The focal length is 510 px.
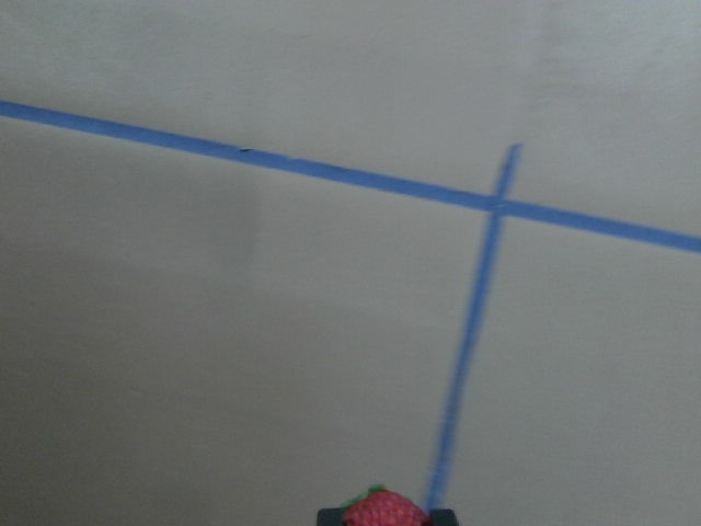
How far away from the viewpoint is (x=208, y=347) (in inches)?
12.52

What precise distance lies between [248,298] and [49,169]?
6.03 inches

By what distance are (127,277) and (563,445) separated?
0.948ft

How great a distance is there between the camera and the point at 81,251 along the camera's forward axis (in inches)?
12.74

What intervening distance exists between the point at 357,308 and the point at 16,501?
24.7cm

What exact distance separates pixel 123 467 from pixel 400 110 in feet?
0.925

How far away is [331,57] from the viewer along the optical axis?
32.2cm

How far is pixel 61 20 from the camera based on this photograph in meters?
0.330

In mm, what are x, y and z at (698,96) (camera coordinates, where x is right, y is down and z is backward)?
(215, -104, -313)

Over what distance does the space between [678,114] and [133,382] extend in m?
0.377

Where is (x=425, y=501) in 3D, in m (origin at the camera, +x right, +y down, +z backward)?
(0.045, 0.143, -0.310)

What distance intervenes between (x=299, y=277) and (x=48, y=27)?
232 millimetres

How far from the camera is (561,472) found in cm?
30.9

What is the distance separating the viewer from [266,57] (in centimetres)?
32.4

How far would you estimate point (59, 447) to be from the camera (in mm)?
319

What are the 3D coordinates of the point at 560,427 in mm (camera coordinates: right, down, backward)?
(127, 98, -310)

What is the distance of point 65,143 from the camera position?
1.072ft

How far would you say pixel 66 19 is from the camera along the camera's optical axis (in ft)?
1.081
